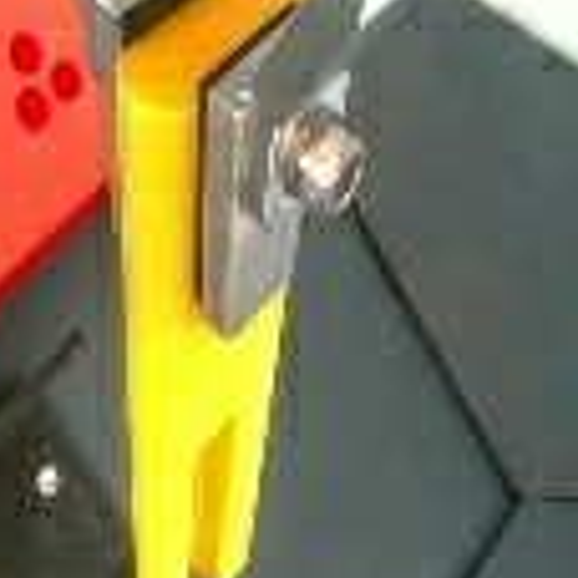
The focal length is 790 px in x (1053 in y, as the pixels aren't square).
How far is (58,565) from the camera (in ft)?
1.144

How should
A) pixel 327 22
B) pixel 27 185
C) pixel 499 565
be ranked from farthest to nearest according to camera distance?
pixel 499 565 > pixel 27 185 > pixel 327 22

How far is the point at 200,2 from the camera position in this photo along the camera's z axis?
14.0 cm

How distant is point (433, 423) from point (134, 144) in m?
0.391

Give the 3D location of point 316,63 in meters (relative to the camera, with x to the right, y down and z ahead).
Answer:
(0.004, -0.024, 0.118)

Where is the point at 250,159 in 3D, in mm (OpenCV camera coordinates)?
(-6, -15, 123)

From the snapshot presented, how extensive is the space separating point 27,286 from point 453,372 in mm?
260

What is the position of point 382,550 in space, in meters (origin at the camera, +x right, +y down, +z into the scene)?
(0.053, 0.112, 0.456)

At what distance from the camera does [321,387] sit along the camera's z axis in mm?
458

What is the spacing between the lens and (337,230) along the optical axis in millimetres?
489

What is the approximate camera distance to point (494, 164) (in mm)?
479

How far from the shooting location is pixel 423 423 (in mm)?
491

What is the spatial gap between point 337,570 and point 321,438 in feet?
0.182

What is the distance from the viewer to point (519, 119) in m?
0.473

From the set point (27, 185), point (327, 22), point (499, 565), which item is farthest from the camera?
point (499, 565)

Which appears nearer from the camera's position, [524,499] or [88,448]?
[88,448]

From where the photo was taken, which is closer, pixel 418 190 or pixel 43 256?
pixel 43 256

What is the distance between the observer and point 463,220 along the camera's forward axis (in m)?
0.485

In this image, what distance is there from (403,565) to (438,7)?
23.6 cm

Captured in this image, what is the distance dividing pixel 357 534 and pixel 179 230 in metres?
0.331

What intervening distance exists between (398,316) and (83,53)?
0.749 ft

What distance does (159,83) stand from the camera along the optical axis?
0.417ft

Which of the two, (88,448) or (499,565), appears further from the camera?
(499,565)
